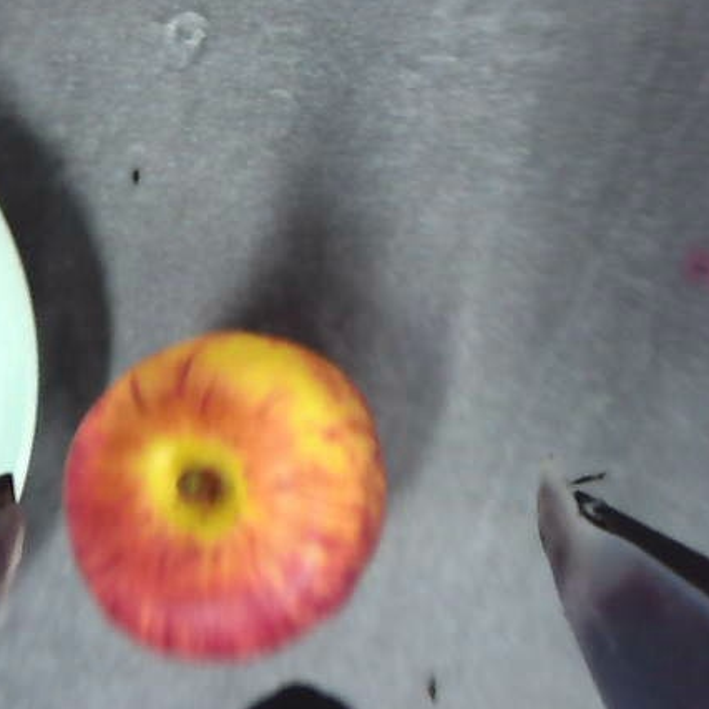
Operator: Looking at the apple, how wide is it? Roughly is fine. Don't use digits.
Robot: Seven centimetres.
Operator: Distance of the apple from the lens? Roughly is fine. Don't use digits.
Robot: Fifteen centimetres.
